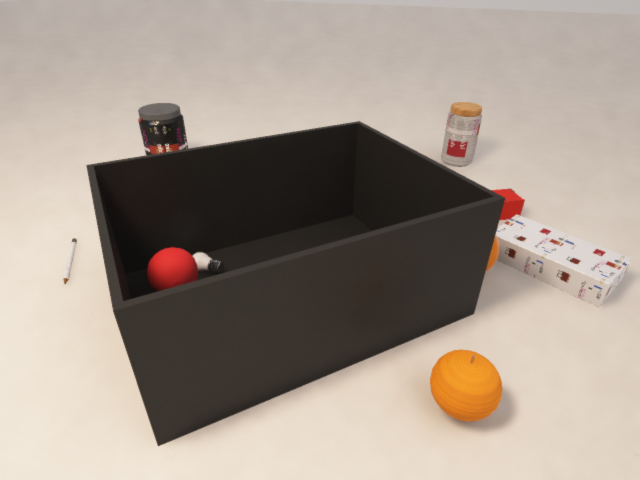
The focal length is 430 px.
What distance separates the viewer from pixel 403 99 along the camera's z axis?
4.738ft

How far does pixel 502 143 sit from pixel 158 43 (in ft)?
6.571

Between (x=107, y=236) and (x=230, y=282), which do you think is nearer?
(x=230, y=282)

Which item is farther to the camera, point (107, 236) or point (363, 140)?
point (363, 140)

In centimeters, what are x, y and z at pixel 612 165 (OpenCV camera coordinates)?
(66.7, -17.0, 98.9)

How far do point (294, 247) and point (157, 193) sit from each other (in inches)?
8.62

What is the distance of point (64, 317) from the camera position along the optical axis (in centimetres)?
55.4

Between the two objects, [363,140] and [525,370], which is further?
[363,140]

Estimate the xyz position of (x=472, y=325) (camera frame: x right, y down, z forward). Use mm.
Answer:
(193, 108, 549)

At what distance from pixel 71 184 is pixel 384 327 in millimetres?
728

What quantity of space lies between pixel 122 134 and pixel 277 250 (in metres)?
0.699

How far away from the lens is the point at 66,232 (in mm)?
725

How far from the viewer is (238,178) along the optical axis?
2.091 feet

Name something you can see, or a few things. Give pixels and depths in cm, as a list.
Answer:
- jar (461,134): 92.9 cm
- box (561,259): 60.4 cm
- bulb (207,263): 61.5 cm

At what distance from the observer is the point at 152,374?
0.363 m

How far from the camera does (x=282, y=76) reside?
1.712 m

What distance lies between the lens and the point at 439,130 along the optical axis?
1.182 m

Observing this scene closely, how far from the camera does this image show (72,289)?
601 mm
